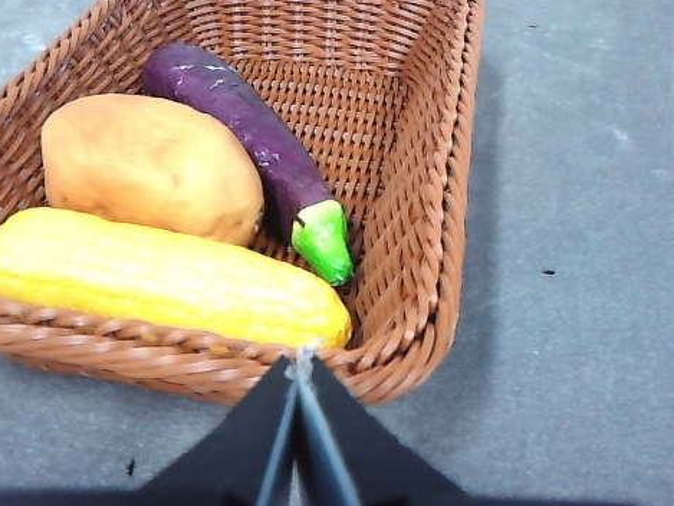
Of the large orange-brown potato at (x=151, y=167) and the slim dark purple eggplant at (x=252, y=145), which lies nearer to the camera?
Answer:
the large orange-brown potato
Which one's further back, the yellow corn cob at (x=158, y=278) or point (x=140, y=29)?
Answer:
point (x=140, y=29)
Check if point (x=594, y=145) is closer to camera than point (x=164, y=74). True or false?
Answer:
false
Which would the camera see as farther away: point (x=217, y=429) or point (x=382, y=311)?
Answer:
point (x=382, y=311)
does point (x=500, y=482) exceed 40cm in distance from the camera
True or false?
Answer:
false
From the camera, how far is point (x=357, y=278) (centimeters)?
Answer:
roughly 26.4cm
